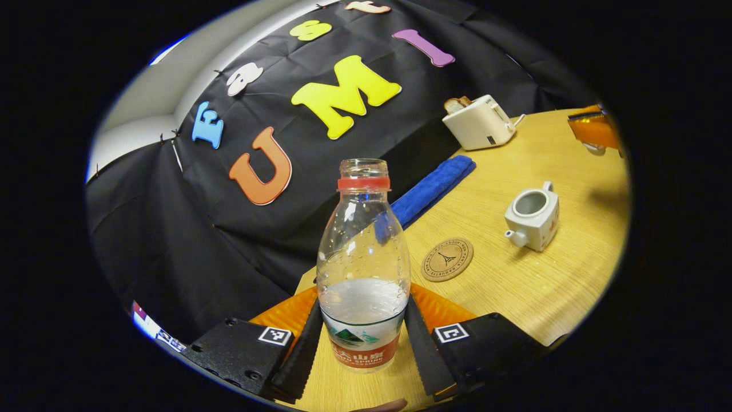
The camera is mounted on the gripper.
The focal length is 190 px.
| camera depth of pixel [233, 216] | 64.5 centimeters |
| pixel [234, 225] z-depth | 64.8 centimeters |
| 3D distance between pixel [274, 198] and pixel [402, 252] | 65.3 centimeters |
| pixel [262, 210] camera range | 65.1 centimeters |
